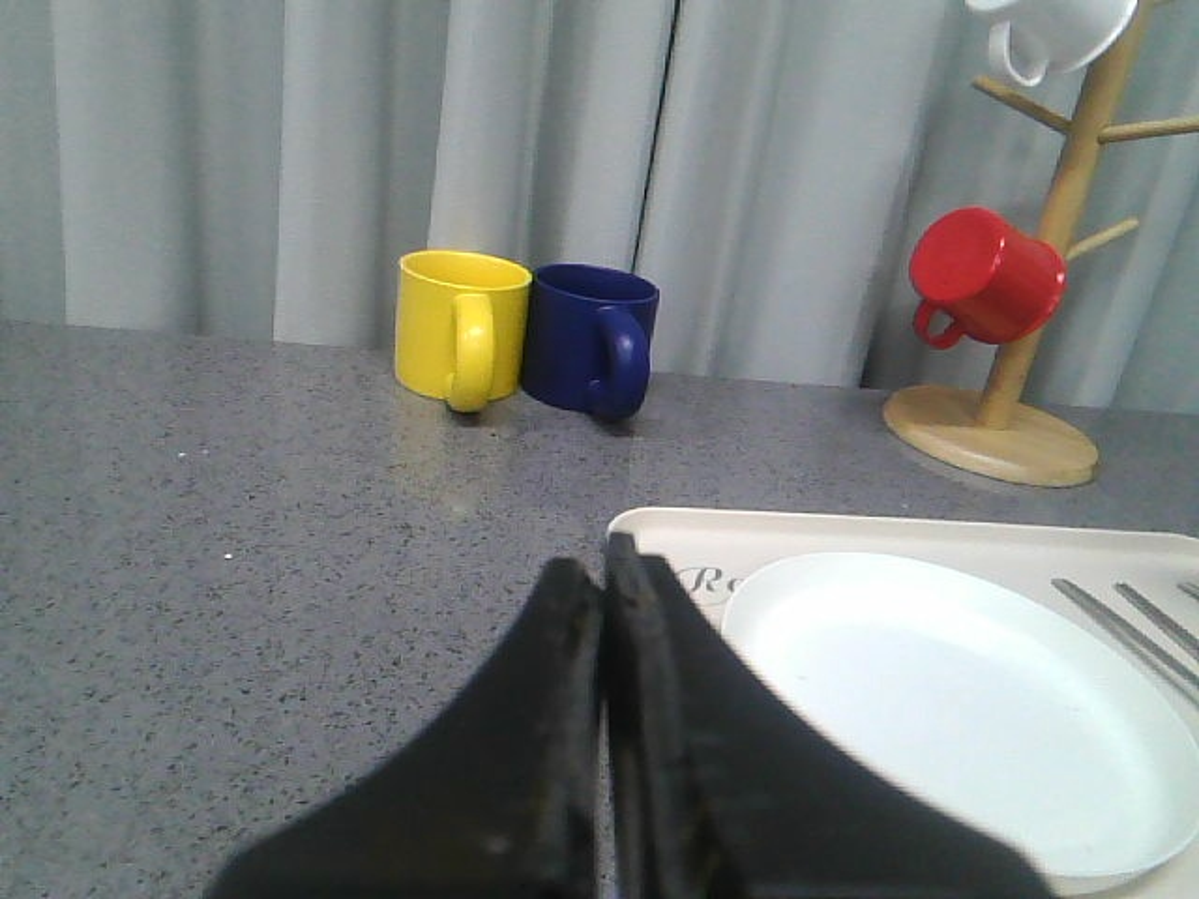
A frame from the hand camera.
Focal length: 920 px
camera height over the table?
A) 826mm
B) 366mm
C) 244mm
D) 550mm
C)
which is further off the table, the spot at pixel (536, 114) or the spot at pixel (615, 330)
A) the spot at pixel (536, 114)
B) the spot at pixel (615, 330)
A)
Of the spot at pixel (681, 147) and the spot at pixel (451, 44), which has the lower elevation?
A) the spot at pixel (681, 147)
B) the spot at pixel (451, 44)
A)
